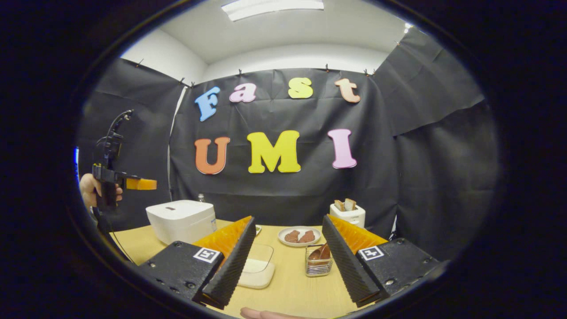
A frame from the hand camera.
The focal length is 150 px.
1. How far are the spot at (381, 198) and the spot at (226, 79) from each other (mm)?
1679mm
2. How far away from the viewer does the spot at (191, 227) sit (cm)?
37.8cm
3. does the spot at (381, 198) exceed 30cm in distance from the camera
yes
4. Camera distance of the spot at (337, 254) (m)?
0.087m
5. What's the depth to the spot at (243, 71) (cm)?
109.5cm
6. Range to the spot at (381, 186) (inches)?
31.8in
